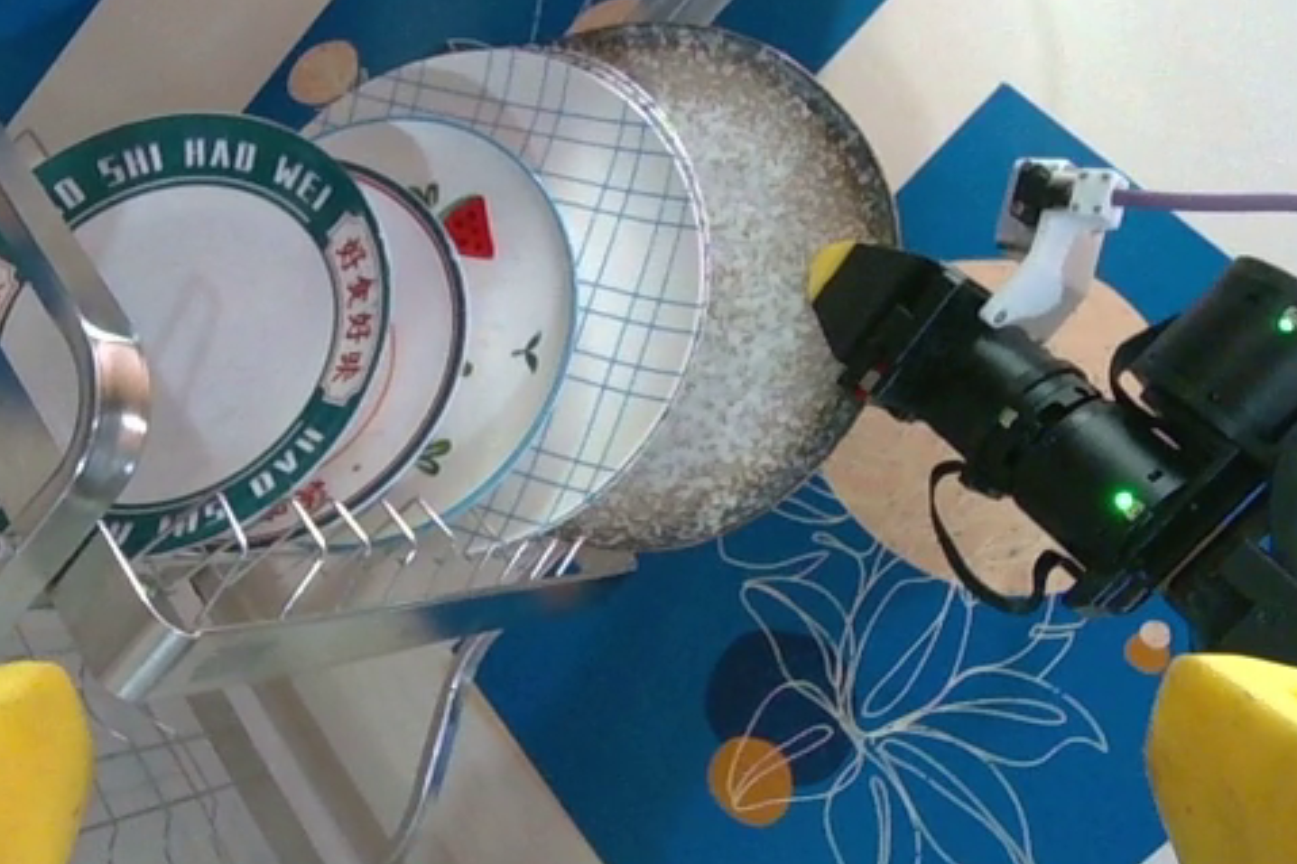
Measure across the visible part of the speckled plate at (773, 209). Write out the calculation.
Physical size ~ 24.8 cm
Opposite edges: (729, 32), (735, 525)
Apparent size = sqrt((735 - 729)**2 + (525 - 32)**2) = 493 px
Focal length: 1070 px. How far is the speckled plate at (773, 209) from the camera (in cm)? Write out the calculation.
Distance = focal length * physical size / apparent size = 1070 * 24.8 / 493 = 53.8 cm
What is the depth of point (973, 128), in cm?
76.6
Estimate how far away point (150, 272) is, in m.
0.408
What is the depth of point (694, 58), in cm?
54.3
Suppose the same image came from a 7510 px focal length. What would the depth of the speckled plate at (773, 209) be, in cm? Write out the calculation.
Distance = focal length * physical size / apparent size = 7510 * 24.8 / 493 = 377.8 cm
